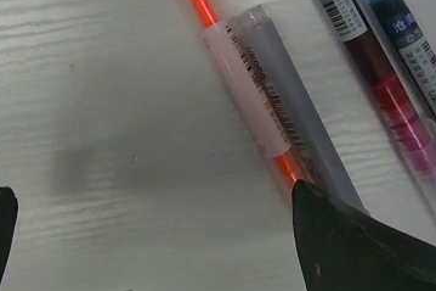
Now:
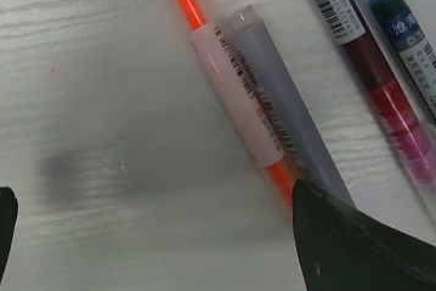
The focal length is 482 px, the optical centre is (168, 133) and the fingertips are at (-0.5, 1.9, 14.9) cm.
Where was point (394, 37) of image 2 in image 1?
[394, 35]
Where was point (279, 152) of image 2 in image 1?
[286, 144]
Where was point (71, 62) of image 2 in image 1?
[89, 58]
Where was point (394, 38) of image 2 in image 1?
[394, 36]
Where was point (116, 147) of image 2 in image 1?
[129, 140]
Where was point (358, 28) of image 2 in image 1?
[361, 26]
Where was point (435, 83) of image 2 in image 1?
[433, 78]
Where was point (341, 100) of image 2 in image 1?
[345, 95]
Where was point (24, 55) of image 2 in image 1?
[45, 51]
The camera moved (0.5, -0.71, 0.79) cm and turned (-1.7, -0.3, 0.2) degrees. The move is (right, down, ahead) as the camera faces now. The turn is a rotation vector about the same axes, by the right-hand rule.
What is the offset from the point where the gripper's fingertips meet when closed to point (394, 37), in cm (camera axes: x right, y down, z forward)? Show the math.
Same point in image 1: (394, 35)
Lens distortion: small
Without the rotation = (394, 35) rotated by (1.7, 0.3, -0.2) degrees = (398, 19)
Shift in y = 19 − 37 = -18 px
Pixels from centre = 19 − 133 = -114 px
Depth = (focal length × move down − pixels from centre × move ahead) ÷ shift = (482 × (-0.71) − (-114) × 0.79) ÷ (-18) = (-342.22 − (-90.06)) ÷ (-18) = -252.16 ÷ (-18) = 14.0 cm
Right of the camera = (x − centre x) × depth ÷ focal length = (394 − 168) × 14.0 ÷ 482 = 6.6 cm
Down from the camera = (y − centre y) × depth ÷ focal length = (37 − 133) × 14.0 ÷ 482 = -2.8 cm
From the fingertips = (right, down, depth) − fingertips = (6.6, -2.8, 14.0) − (-0.5, 1.9, 14.9) = (7.1, -4.7, -0.9) cm
Between the fingers? no
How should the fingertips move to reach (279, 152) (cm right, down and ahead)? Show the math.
Same point in image 1: (286, 144)
Lens distortion: small
Without the rotation = (286, 144) rotated by (1.7, 0.3, -0.2) degrees = (289, 129)
Shift in y = 129 − 152 = -23 px
Pixels from centre = 129 − 133 = -4 px
Depth = (focal length × move down − pixels from centre × move ahead) ÷ shift = (482 × (-0.71) − (-4) × 0.79) ÷ (-23) = (-342.22 − (-3.16)) ÷ (-23) = -339.06 ÷ (-23) = 14.7 cm
Right of the camera = (x − centre x) × depth ÷ focal length = (279 − 168) × 14.7 ÷ 482 = 3.4 cm
Down from the camera = (y − centre y) × depth ÷ focal length = (152 − 133) × 14.7 ÷ 482 = 0.6 cm
From the fingertips = (right, down, depth) − fingertips = (3.4, 0.6, 14.7) − (-0.5, 1.9, 14.9) = (3.9, -1.3, -0.2) cm
Between the fingers? maybe
